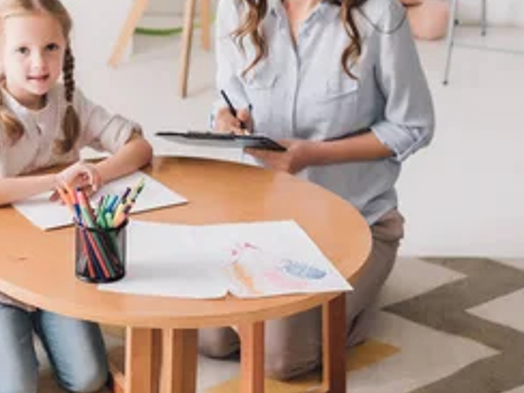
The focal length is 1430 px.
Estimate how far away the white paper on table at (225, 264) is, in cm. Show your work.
Edges: (99, 287), (351, 287)
Physical size ≈ 34.3 cm
Apparent size = 351 - 99 = 252 px
Depth = focal length * physical size / apparent size = 1430 * 34.3 / 252 = 194.6 cm
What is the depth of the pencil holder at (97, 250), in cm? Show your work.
Edges: (99, 227), (99, 284)
Physical size ≈ 7.4 cm
Apparent size = 284 - 227 = 57 px
Depth = focal length * physical size / apparent size = 1430 * 7.4 / 57 = 185.6 cm
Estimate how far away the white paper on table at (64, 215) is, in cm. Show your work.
Edges: (24, 217), (168, 187)
Physical size ≈ 22.1 cm
Apparent size = sqrt((168 - 24)^2 + (217 - 187)^2) = 147 px
Depth = focal length * physical size / apparent size = 1430 * 22.1 / 147 = 215.0 cm
